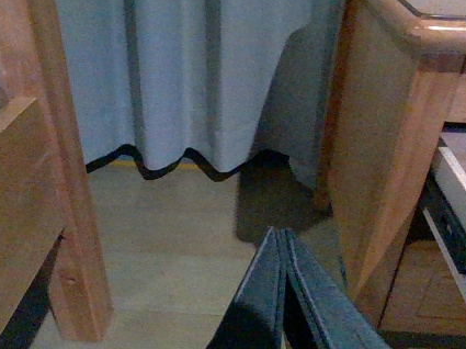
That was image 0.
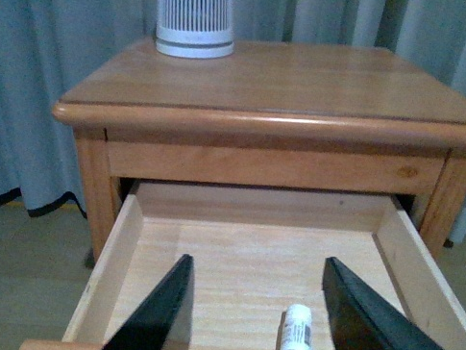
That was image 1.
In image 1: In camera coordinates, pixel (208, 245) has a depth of 46 cm.
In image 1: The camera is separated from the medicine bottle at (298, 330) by 32 cm.
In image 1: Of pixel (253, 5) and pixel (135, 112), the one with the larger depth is pixel (253, 5).
